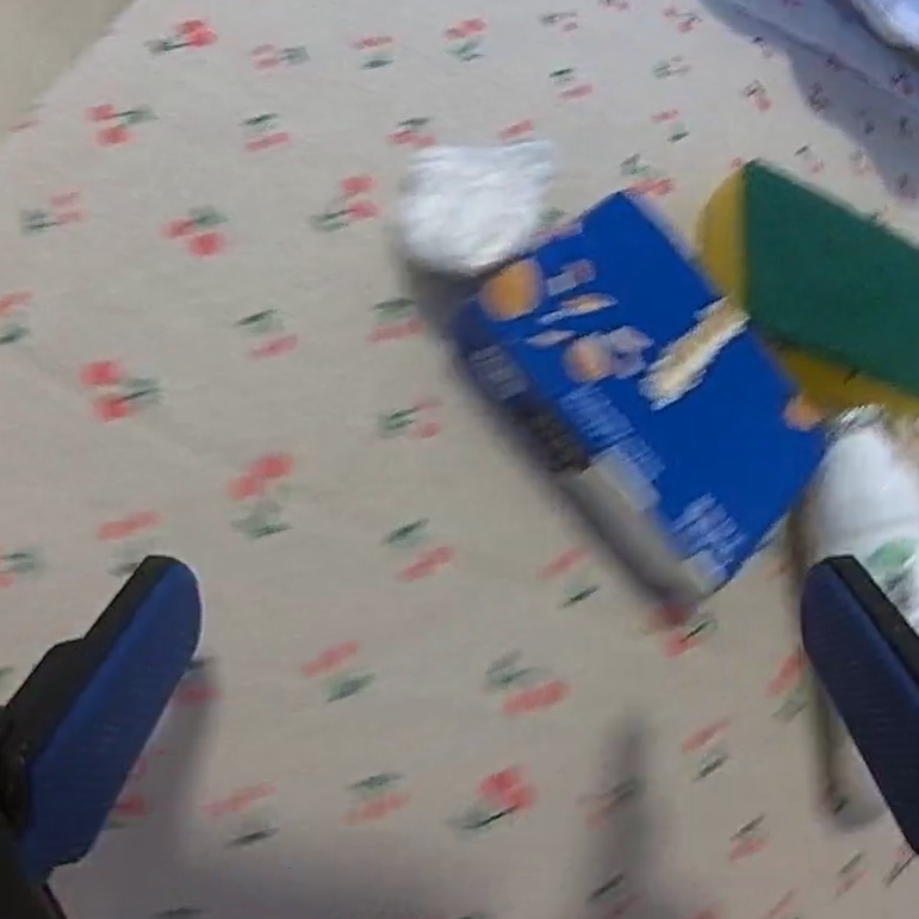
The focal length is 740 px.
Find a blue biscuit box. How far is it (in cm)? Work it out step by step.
Location: (644, 387)
Opposite edges: (529, 252), (768, 535)
Size in the image = √((768 - 529)² + (535 - 252)²) = 370 px
True size ≈ 9.0 cm
Depth = focal length × true size / size in the image = 740 × 9.0 / 370 = 18.0 cm
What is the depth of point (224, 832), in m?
0.12
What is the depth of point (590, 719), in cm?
16.1
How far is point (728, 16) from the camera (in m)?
0.28
